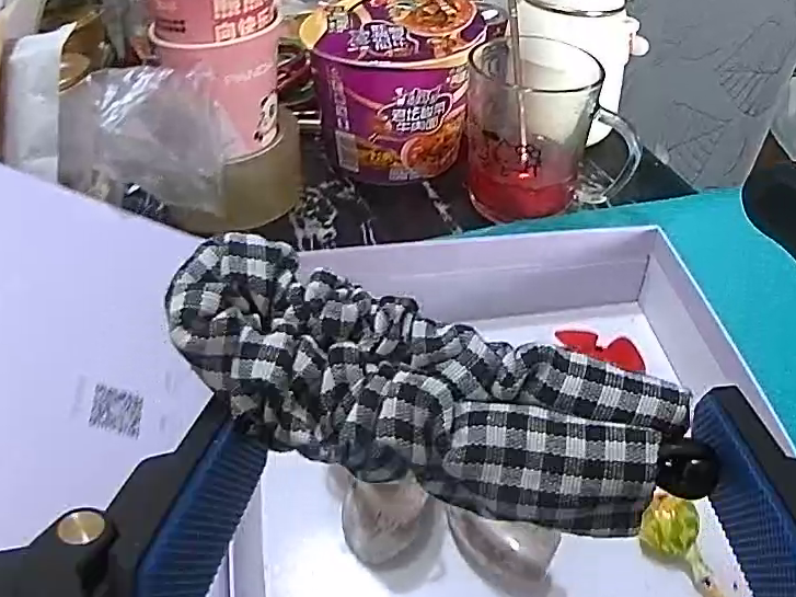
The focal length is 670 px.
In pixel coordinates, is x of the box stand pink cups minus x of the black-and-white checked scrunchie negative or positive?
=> Negative.
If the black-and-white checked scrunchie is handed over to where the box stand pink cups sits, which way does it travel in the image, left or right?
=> Left.
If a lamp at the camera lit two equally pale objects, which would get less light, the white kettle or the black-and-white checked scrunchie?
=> The white kettle.
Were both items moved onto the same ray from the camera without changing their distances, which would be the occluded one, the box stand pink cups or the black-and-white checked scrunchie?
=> The box stand pink cups.
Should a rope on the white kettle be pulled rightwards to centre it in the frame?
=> No.
